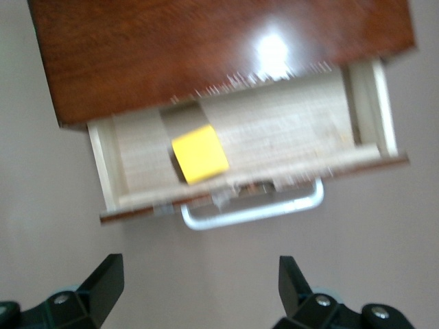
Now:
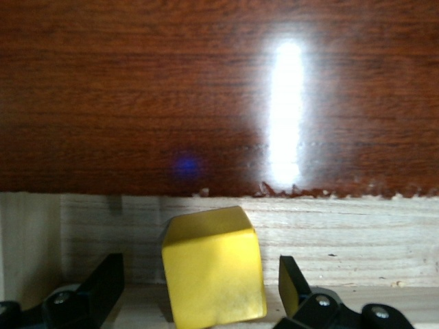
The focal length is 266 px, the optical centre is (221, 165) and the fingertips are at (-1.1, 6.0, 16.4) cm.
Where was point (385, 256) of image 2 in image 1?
[304, 141]
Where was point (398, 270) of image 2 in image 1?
[315, 147]
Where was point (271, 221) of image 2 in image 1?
[229, 128]
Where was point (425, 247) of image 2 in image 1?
[326, 130]
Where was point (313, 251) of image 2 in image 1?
[260, 146]
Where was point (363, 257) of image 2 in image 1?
[291, 144]
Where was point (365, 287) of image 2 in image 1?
[298, 162]
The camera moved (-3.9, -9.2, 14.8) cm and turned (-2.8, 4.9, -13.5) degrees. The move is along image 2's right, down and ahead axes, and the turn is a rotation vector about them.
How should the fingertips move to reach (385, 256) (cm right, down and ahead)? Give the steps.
Same point in image 1: (304, 141)
Lens distortion: small
Corrected for the turn = (304, 141) rotated by (2.8, -4.9, 13.5) degrees = (285, 146)
Parallax in y = 146 - 256 = -110 px
Pixels from centre = 146 - 165 = -19 px
Depth = (focal length · move down - pixels from centre · move ahead) / parallax = (266 · (-9.2) - (-19) · 14.8) / (-110) = (-2447.2 - (-281.2)) / (-110) = -2166 / (-110) = 19.7 cm
Right of the camera ≈ 12.3 cm
Down from the camera ≈ 6.8 cm
Offset = (right, down, depth) - fingertips = (12.3, 6.8, 19.7) - (-1.1, 6.0, 16.4) = (13.4, 0.8, 3.3) cm
Between the fingers? no
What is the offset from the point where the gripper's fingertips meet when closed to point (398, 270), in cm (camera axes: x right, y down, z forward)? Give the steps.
Same point in image 1: (315, 147)
Lens distortion: small
Corrected for the turn = (315, 147) rotated by (2.8, -4.9, 13.5) degrees = (294, 154)
Parallax in y = 154 - 270 = -116 px
Pixels from centre = 154 - 165 = -11 px
Depth = (focal length · move down - pixels from centre · move ahead) / parallax = (266 · (-9.2) - (-11) · 14.8) / (-116) = (-2447.2 - (-162.8)) / (-116) = -2284.4 / (-116) = 19.7 cm
Right of the camera ≈ 13.3 cm
Down from the camera ≈ 7.9 cm
Offset = (right, down, depth) - fingertips = (13.3, 7.9, 19.7) - (-1.1, 6.0, 16.4) = (14.4, 1.9, 3.3) cm
Between the fingers? no
